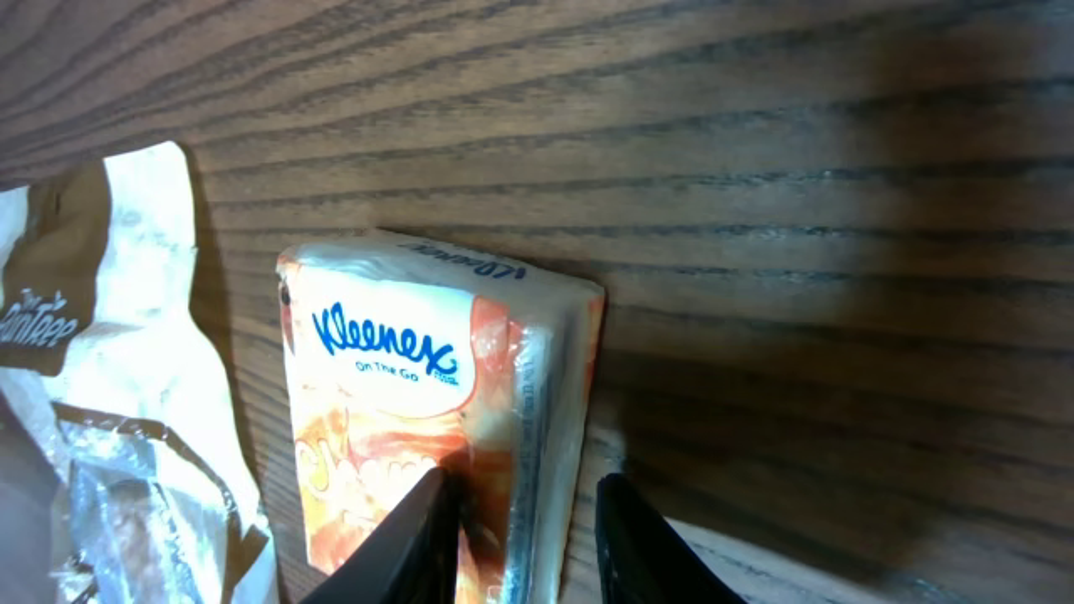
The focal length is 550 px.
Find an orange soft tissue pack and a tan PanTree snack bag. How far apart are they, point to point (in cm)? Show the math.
Orange soft tissue pack: at (442, 334), depth ≈ 8.3 cm
Tan PanTree snack bag: at (113, 380), depth ≈ 15.0 cm
Gap in the image plane ≈ 10.4 cm
Depth gap = 15.0 - 8.3 = 6.7 cm
Distance = √(gap in the image plane² + depth gap²) = √(10.4² + 6.7²) = 12.4 cm
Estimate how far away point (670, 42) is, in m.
0.075
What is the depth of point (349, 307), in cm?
9.2
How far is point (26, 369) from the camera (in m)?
0.170
